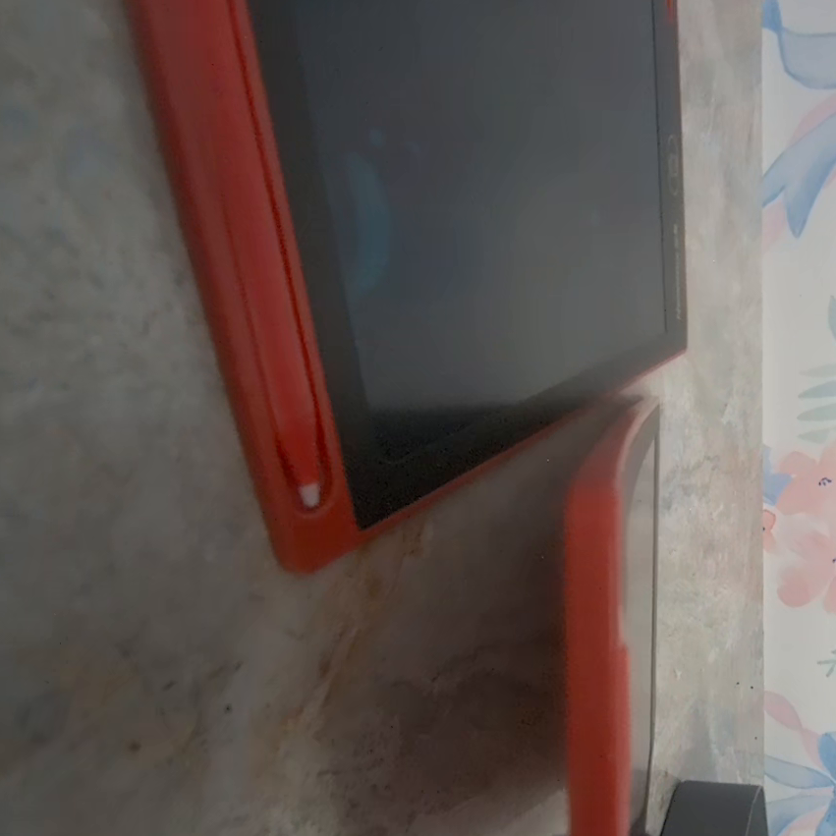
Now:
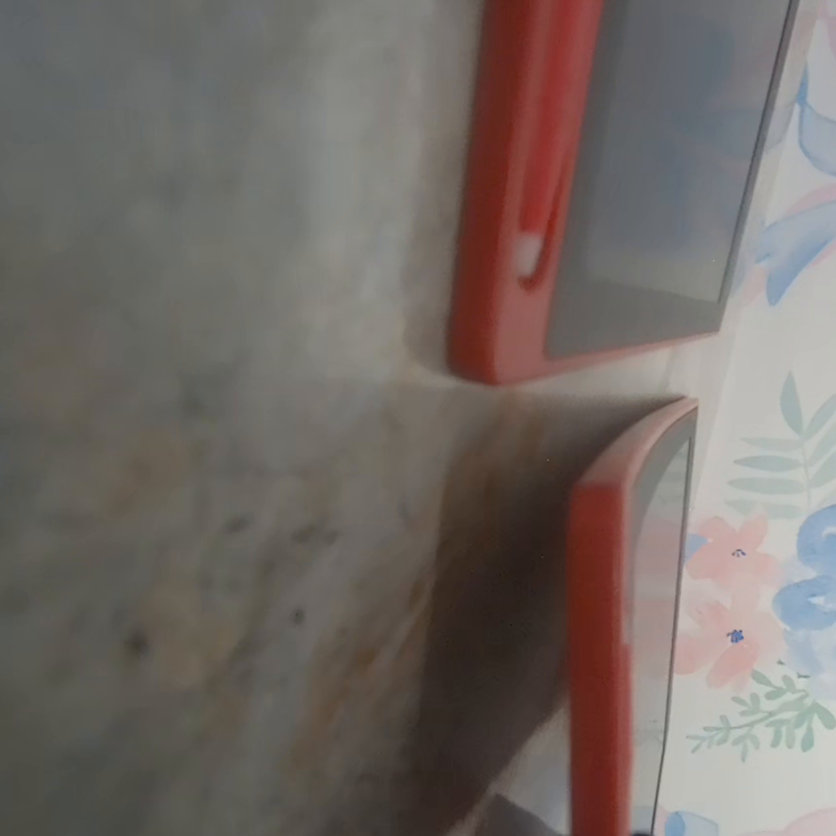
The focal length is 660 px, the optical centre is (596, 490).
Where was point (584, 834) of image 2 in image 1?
on the gripper
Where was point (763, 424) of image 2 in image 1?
[819, 353]
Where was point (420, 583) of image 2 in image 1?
[313, 652]
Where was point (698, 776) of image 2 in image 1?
out of view
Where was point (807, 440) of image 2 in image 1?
out of view
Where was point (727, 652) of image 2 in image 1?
out of view
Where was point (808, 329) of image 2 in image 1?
out of view
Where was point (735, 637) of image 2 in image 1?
out of view
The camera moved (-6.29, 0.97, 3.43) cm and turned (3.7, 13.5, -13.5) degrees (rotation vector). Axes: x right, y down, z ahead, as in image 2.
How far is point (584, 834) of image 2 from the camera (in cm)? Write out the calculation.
Match in image 1: it moves with the camera, so can't triangulate
Depth ≈ 6.7 cm
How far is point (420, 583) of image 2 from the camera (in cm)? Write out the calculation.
Match in image 1: (313, 652)
Lens distortion: small, but non-square pixels can throw off triangulation
Depth ≈ 6.4 cm
